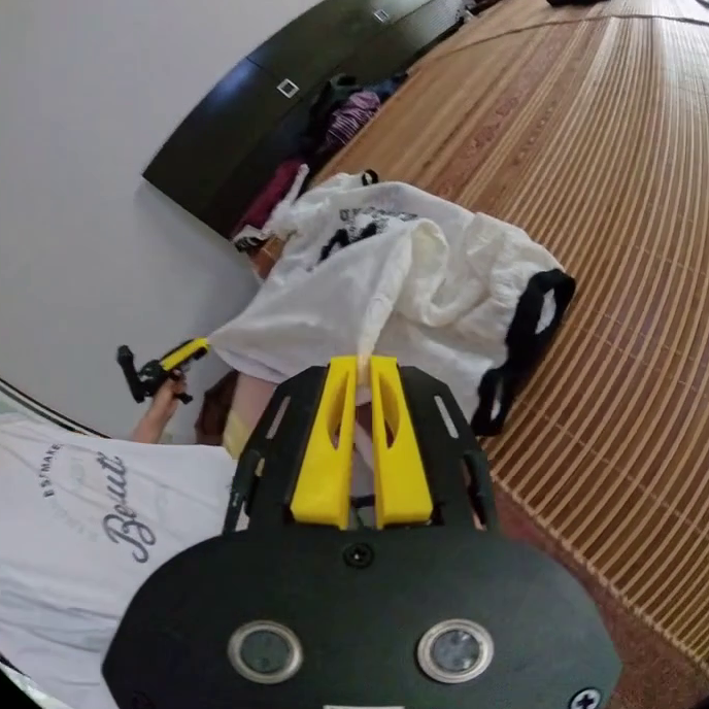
[request] When you look at this picture and think about how far things are from the camera, which would you say is nearer, point <194, 248> or point <562, 367>?
[reply] point <562, 367>
[request] Which is the far one, point <218, 188> or point <162, 290>?
[reply] point <162, 290>
[request] From point <562, 367>, how far is point <238, 215>?
[reply] around 2.25 m
[request] distance from camera to point <201, 495>?
[reply] around 0.62 m
[request] Length of the straight line joining point <194, 248> and point <201, 495>?
[reply] around 2.05 m
[request] How far away from the viewer does point <548, 493> sit?
[reply] around 0.26 m
[request] What is the Euclidean distance between point <548, 493> and point <218, 188>?
[reply] around 2.37 m
